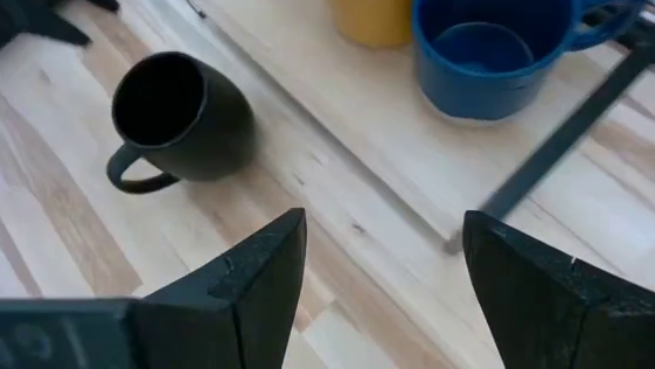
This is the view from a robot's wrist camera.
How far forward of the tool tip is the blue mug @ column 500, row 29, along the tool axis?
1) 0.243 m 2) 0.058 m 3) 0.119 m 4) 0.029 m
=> 1)
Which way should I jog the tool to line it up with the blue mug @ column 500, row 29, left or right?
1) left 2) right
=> 2)
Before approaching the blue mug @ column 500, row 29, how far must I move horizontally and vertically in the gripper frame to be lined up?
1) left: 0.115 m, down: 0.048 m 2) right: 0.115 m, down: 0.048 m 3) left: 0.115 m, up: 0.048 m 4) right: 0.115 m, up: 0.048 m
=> 4)
